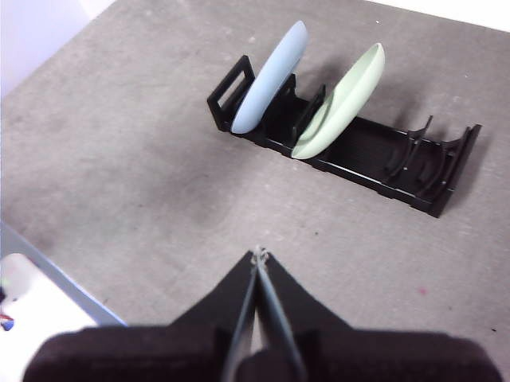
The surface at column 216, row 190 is 0 millimeters above the table.
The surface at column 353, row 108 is 153 millimeters above the table.
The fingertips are 383 millimeters off the table.
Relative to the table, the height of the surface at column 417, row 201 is 16 millimeters.
